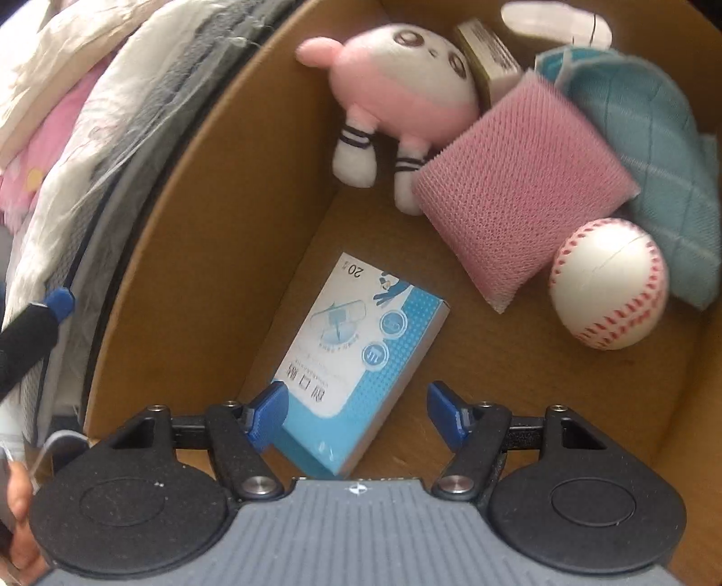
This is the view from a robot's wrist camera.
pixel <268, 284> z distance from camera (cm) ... 22.1
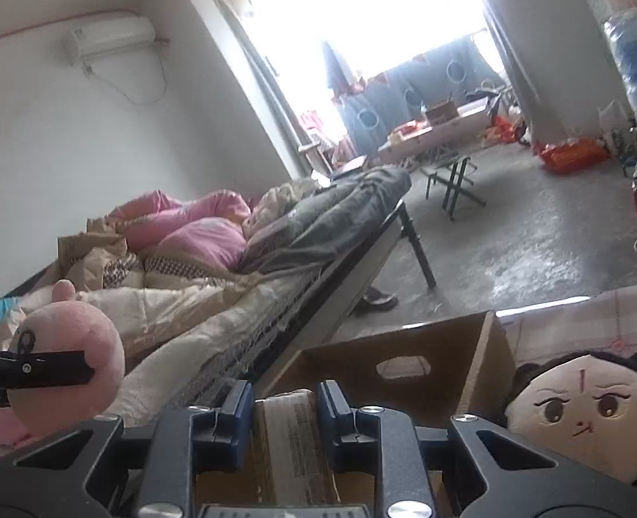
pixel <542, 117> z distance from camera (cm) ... 225.9
